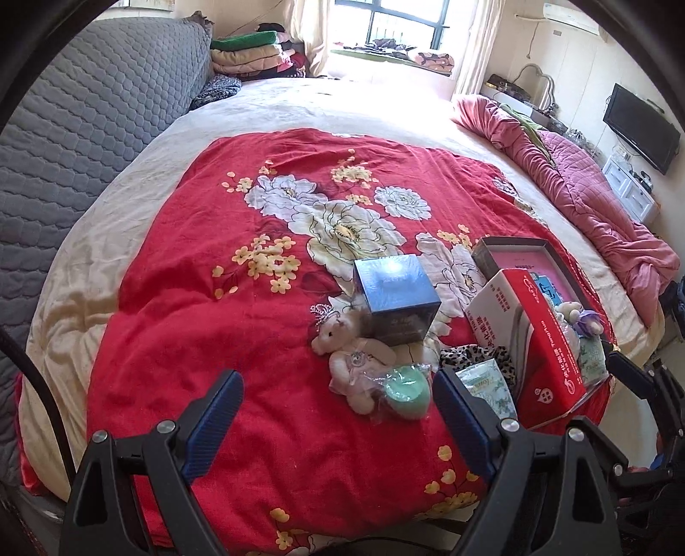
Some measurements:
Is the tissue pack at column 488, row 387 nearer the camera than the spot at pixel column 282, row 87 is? Yep
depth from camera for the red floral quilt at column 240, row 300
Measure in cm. 29.5 cm
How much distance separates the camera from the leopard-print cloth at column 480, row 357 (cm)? 26.3 cm
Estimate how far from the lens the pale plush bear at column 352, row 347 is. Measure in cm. 25.7 cm
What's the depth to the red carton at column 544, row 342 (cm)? 20.7 cm
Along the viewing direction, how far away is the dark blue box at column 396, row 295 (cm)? 25.2 cm
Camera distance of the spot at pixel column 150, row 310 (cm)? 26.5 cm
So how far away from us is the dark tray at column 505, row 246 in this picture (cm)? 40.3 cm
